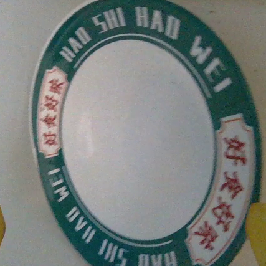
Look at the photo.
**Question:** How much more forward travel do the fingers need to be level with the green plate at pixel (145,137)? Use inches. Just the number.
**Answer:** 3.2

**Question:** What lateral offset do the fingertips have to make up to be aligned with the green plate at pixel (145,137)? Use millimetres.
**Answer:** 15 right

